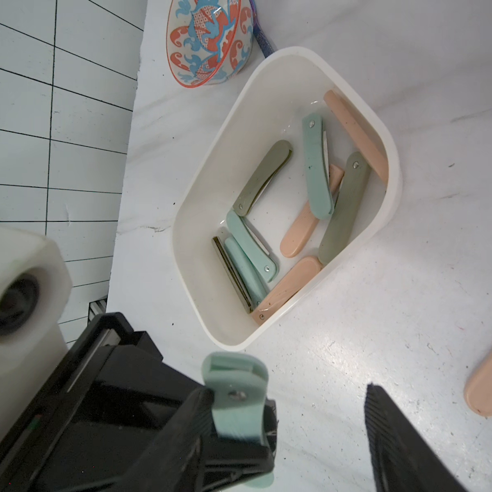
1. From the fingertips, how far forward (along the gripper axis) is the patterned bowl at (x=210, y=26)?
~0.343 meters
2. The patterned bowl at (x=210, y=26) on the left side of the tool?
yes
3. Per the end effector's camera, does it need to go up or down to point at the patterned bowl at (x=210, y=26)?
up
